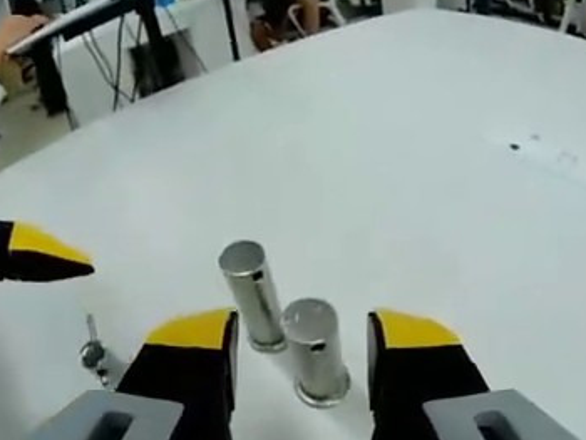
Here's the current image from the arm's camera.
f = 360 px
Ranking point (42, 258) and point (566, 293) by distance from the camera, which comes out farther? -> Point (566, 293)
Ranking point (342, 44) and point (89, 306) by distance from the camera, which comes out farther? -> Point (342, 44)
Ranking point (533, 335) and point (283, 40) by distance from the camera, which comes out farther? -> Point (283, 40)
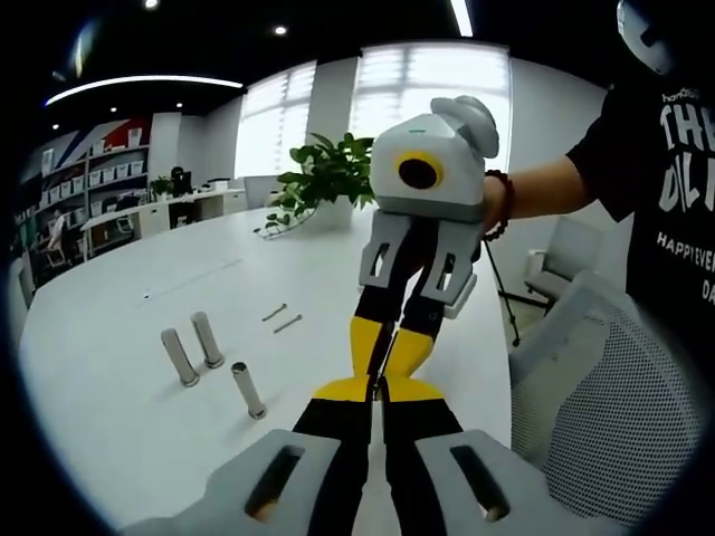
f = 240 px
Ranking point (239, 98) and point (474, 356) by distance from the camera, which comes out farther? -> Point (239, 98)
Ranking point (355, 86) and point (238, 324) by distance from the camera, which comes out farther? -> Point (355, 86)
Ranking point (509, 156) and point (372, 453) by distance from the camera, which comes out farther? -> Point (509, 156)
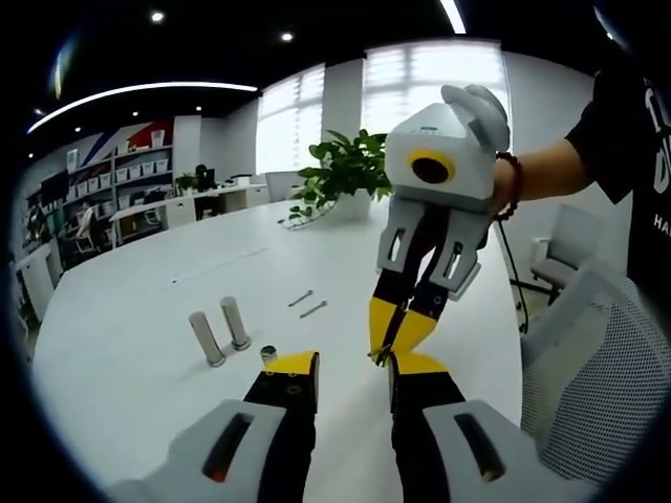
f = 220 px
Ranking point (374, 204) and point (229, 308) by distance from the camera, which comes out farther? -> Point (374, 204)
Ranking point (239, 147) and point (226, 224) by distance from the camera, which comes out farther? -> Point (239, 147)
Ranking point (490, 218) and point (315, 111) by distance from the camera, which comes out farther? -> Point (315, 111)
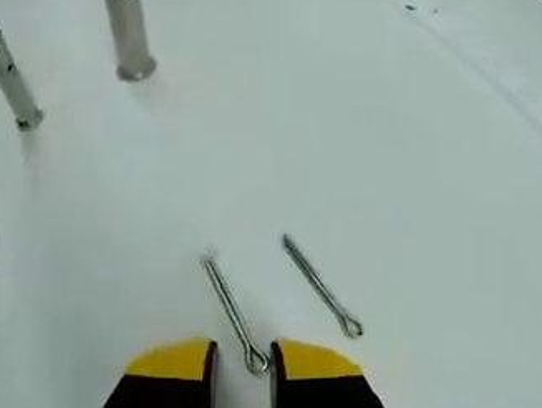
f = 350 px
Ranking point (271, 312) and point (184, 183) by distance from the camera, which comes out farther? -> Point (184, 183)
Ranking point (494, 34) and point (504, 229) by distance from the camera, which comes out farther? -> Point (494, 34)
